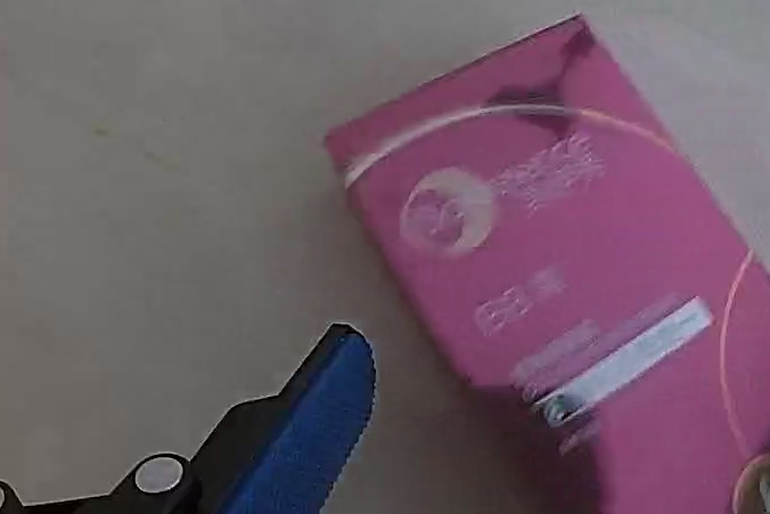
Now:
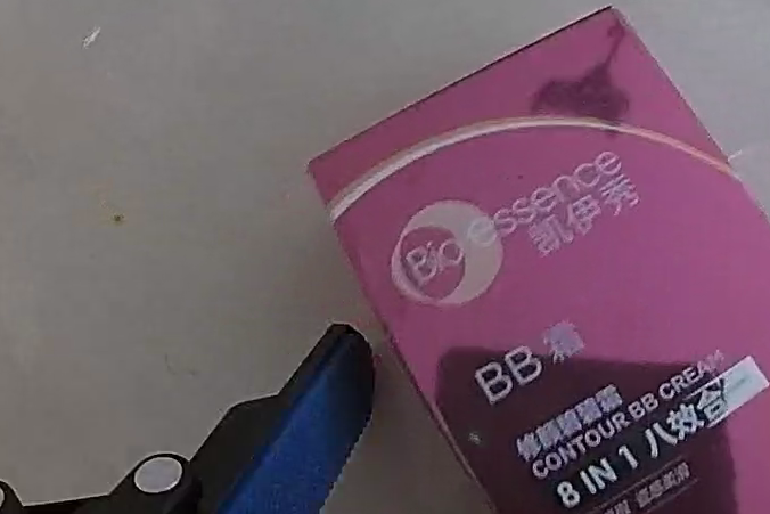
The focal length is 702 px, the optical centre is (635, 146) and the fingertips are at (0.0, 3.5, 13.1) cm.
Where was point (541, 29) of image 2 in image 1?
[529, 28]
